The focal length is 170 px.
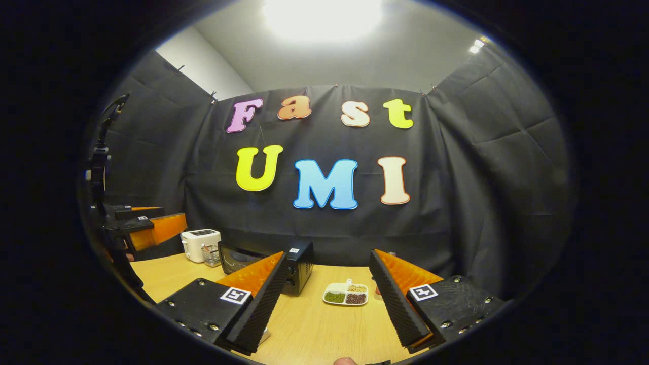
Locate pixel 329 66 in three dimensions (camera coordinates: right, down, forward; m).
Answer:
(0.052, -1.910, 1.698)

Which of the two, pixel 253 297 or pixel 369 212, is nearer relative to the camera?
pixel 253 297

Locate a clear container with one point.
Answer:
(211, 255)

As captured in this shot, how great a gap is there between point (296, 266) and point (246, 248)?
19.7 centimetres

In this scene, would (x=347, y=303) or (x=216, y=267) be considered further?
(x=216, y=267)

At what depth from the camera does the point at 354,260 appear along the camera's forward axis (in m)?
0.714

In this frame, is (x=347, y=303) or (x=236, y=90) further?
(x=236, y=90)

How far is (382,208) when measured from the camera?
74.7cm

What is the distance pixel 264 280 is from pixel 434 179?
89.7 cm

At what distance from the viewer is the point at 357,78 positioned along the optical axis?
1874mm

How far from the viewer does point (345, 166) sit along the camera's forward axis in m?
0.812

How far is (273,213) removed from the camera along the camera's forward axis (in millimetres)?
820

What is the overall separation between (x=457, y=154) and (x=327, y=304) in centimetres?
93.5

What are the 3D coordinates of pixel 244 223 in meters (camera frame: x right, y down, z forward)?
(-0.473, 0.247, 0.836)

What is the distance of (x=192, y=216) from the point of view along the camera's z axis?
2.850ft

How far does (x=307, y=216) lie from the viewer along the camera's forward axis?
2.600ft

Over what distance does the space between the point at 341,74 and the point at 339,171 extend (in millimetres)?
2048

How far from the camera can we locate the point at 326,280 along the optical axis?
0.576 m
